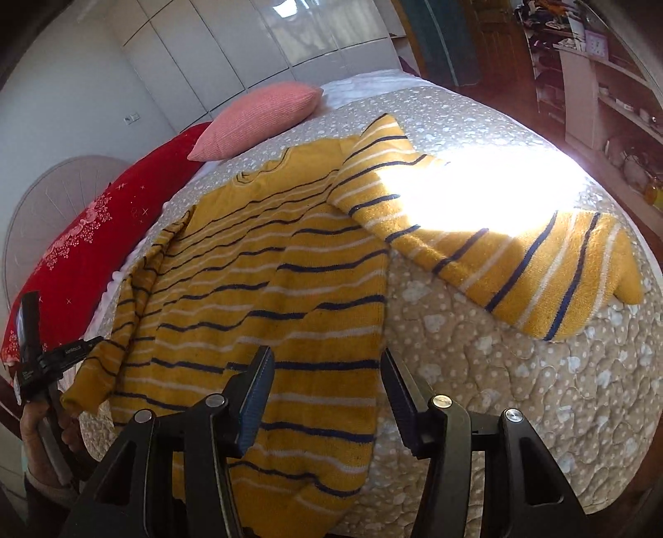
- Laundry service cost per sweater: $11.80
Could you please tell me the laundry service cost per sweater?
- $11.80
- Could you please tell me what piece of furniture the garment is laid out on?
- A bed
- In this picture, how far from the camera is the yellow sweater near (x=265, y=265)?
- about 23.6 centimetres
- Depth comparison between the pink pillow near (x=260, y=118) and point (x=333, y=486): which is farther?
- the pink pillow near (x=260, y=118)
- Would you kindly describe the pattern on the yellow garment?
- Dark blue and white stripes
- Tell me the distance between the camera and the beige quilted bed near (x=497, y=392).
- about 10.8 centimetres
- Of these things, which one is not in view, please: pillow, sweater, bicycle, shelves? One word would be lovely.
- Bicycle
